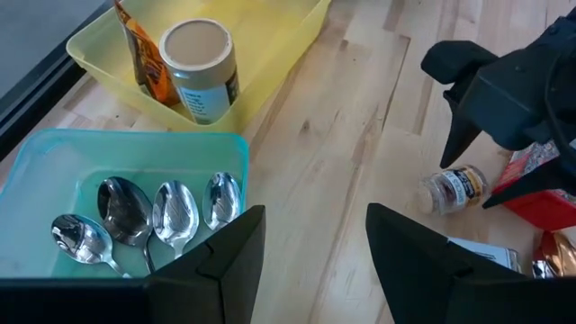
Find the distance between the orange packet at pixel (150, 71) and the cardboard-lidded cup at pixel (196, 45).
7.6 cm.
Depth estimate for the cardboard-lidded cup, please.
23.3 cm.
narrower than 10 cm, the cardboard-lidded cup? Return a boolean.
True
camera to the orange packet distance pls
27.9 cm.
